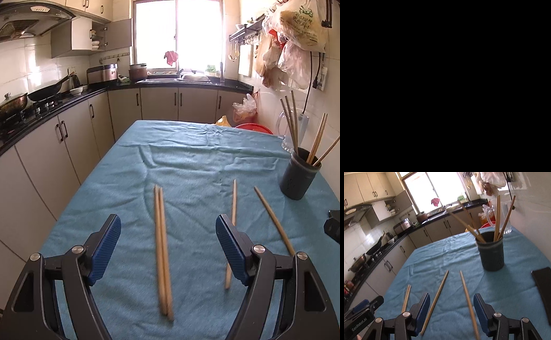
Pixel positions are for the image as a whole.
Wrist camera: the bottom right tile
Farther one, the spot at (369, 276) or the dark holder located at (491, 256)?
The spot at (369, 276).
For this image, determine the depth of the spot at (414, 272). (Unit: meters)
~0.457 m.
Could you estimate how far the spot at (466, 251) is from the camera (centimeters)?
~43.3 cm.
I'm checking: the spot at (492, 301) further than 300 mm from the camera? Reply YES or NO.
NO.
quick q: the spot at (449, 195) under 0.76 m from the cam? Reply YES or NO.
NO.
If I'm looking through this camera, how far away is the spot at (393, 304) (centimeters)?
~31.7 cm.
